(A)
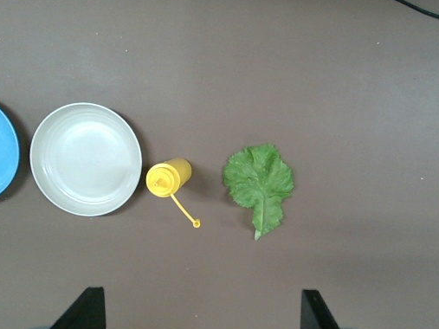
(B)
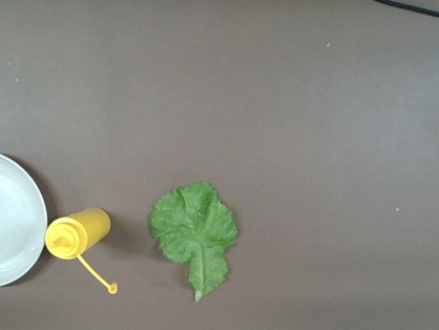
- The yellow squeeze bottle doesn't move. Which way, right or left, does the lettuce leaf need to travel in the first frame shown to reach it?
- Left.
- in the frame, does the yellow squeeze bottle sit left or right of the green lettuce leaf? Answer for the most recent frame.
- Left.
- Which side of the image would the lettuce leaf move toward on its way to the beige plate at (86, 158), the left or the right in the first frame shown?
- Left.
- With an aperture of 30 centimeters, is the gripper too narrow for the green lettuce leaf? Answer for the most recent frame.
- No.
